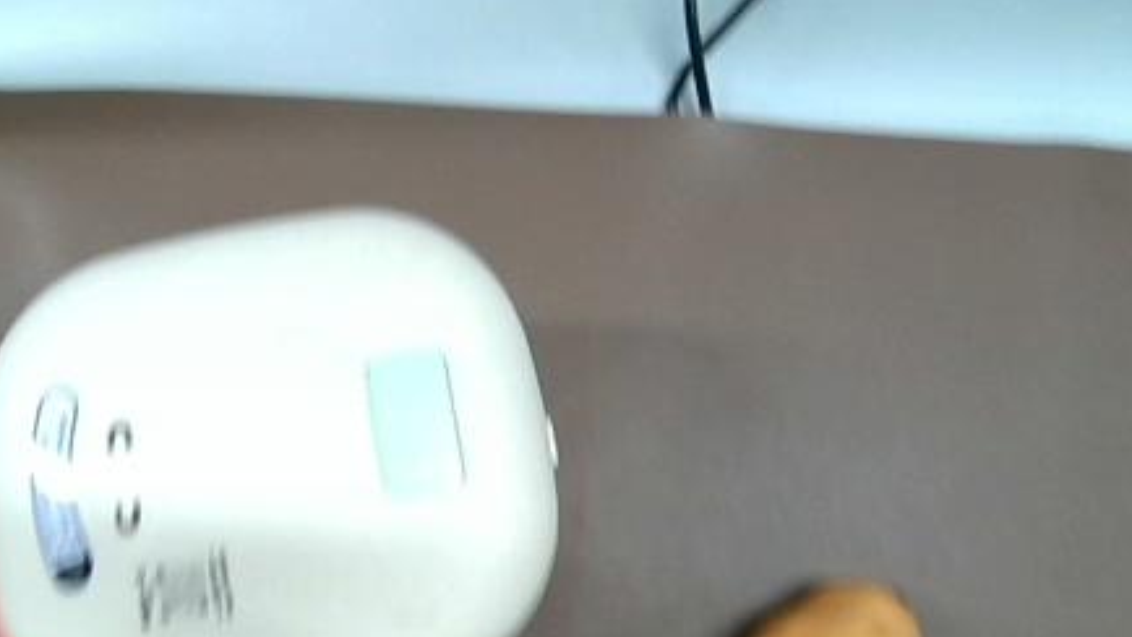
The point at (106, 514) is 18.3 centimetres above the work surface.
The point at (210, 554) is 17.7 centimetres above the work surface.
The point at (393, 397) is 18.3 centimetres above the work surface.
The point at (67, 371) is 18.9 centimetres above the work surface.
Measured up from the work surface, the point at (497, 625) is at 15.2 centimetres.
